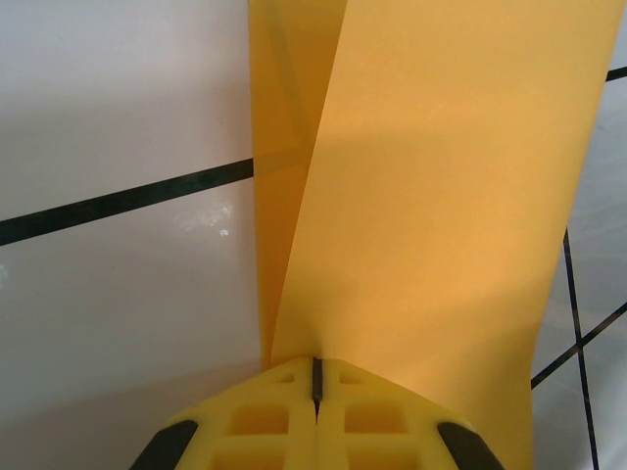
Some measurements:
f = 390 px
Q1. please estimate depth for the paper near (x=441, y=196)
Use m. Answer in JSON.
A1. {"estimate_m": 0.109}

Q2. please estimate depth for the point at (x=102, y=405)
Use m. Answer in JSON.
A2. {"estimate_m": 0.074}

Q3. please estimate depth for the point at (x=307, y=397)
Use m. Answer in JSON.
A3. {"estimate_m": 0.072}

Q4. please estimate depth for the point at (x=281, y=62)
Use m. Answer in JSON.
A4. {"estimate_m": 0.084}

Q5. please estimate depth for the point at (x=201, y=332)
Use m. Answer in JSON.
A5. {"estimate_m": 0.082}

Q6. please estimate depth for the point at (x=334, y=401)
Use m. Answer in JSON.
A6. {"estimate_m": 0.070}

